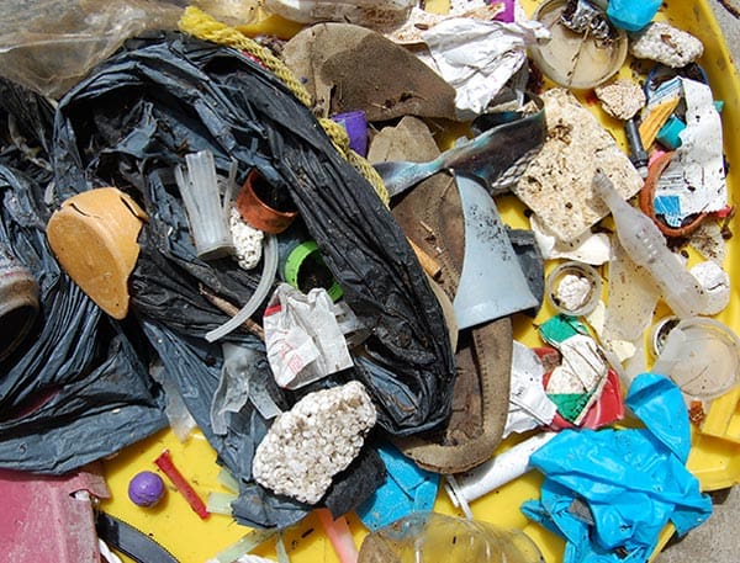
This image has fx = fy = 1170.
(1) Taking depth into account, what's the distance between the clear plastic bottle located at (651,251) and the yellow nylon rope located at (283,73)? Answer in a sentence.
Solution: As the crow flies, the clear plastic bottle located at (651,251) to the yellow nylon rope located at (283,73) is 10in.
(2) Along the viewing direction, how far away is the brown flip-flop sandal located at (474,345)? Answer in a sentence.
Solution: The distance between the camera and the brown flip-flop sandal located at (474,345) comes out to 27in.
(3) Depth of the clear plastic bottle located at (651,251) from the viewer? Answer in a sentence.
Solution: In this image, the depth of the clear plastic bottle located at (651,251) is roughly 27in.
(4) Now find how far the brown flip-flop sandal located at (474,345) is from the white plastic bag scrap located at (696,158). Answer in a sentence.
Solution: Measured point to point, the white plastic bag scrap located at (696,158) and the brown flip-flop sandal located at (474,345) are 7in apart.
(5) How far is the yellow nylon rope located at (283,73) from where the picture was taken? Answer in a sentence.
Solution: Looking through the camera, the yellow nylon rope located at (283,73) is about 25in away.
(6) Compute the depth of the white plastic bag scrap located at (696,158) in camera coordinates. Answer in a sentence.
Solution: Seen from the camera, the white plastic bag scrap located at (696,158) lies at a depth of 28in.
